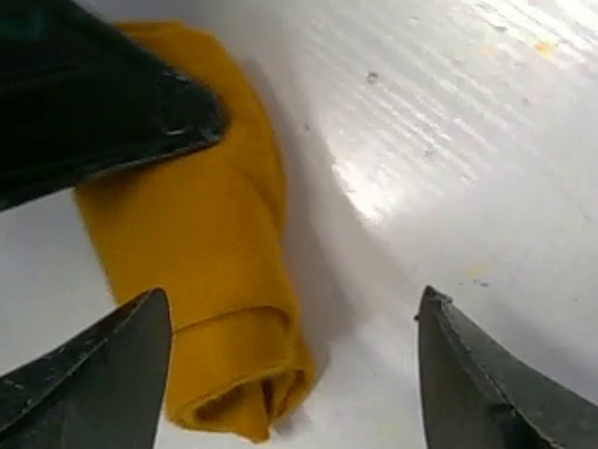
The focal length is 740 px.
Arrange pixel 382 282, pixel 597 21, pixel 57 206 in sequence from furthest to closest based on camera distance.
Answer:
pixel 57 206, pixel 382 282, pixel 597 21

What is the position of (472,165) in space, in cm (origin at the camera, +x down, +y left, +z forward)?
(-1.5, -4.4, 18.6)

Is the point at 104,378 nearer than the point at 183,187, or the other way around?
the point at 104,378

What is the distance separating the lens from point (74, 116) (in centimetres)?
16.5

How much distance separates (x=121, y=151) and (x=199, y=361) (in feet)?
0.171

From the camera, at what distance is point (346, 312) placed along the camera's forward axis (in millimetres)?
204

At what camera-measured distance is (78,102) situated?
0.164 m

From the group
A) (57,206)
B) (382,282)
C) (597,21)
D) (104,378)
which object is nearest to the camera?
(104,378)

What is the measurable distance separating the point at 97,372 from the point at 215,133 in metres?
0.090

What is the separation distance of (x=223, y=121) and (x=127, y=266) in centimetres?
4.3

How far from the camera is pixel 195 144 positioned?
181 mm

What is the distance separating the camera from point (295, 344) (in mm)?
190

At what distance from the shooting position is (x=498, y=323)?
18.6cm

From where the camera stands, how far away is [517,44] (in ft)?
0.584

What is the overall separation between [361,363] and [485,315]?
0.037 m

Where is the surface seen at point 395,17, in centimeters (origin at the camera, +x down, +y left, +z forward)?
(-5.3, -2.5, 19.1)

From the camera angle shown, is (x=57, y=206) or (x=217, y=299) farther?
(x=57, y=206)

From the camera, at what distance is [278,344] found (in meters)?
0.180

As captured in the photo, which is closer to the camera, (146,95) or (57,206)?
(146,95)

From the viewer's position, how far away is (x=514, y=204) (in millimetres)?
182

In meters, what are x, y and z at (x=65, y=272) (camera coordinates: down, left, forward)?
(0.016, 0.077, 0.246)

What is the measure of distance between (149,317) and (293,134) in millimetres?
86

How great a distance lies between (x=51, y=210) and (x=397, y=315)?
0.399ft
